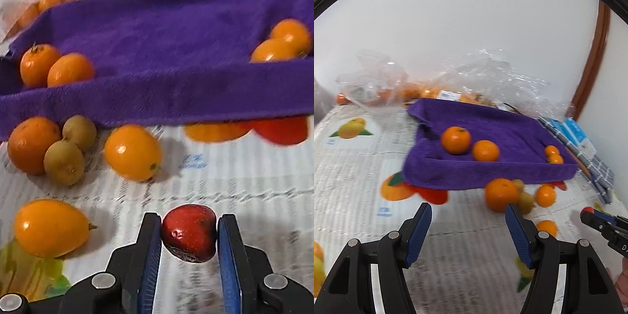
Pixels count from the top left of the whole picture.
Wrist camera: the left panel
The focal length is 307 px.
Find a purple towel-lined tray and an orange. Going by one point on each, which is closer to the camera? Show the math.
Purple towel-lined tray: pixel (183, 100), depth ≈ 19.4 cm
Orange: pixel (132, 151), depth ≈ 16.6 cm
Comparison: 16.6 < 19.4
Closer: orange
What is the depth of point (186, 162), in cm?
18.6
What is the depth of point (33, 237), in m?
0.14
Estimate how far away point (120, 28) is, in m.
0.33
